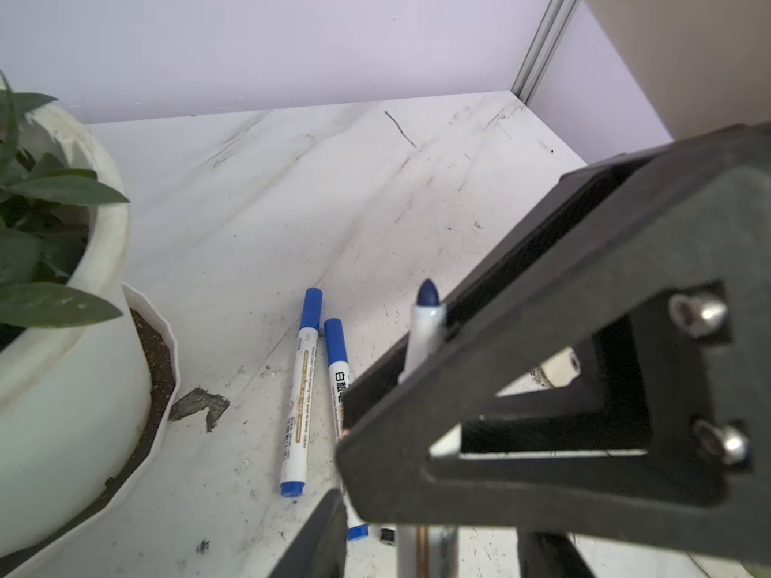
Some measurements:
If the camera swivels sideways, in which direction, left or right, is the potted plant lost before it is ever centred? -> right
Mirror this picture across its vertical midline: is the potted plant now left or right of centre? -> right
